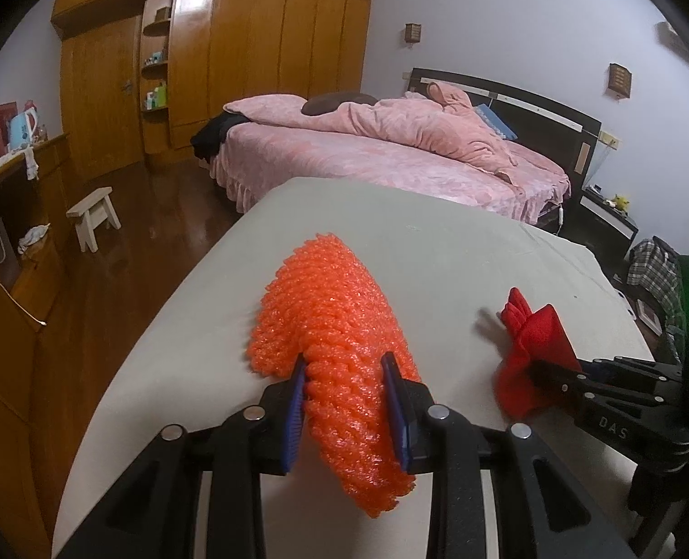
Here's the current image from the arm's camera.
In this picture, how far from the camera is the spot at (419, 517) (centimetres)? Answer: around 9.9 cm
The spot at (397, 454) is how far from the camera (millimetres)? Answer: around 70 mm
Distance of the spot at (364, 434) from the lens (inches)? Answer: around 3.3 in
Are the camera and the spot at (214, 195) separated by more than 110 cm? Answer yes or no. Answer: yes
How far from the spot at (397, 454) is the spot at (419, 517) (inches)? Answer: around 3.1 in
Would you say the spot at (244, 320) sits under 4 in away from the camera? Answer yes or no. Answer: no
